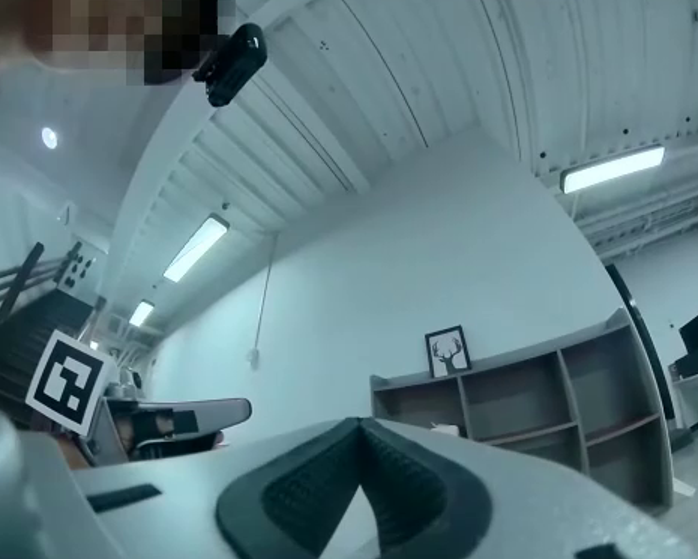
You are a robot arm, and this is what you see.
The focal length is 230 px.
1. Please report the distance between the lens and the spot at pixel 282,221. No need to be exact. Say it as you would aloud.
Two hundred nineteen centimetres.
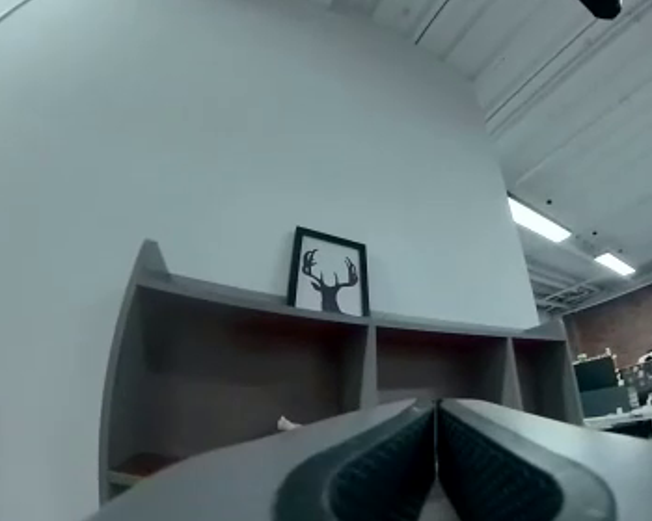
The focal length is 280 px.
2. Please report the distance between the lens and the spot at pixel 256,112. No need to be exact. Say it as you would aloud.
Sixty-nine centimetres.
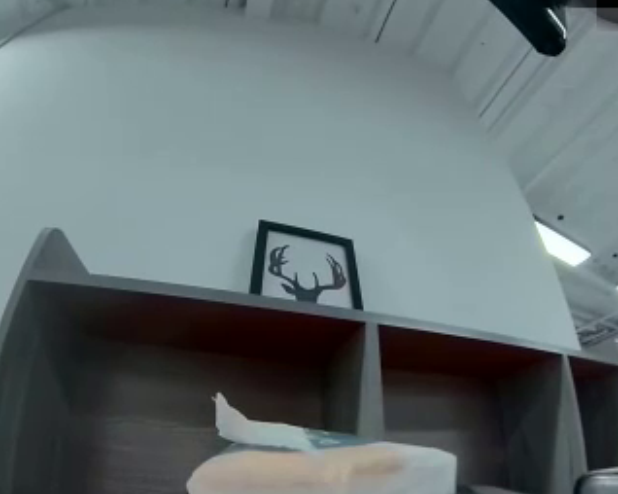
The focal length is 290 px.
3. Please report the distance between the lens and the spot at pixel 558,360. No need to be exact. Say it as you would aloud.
Thirty centimetres.
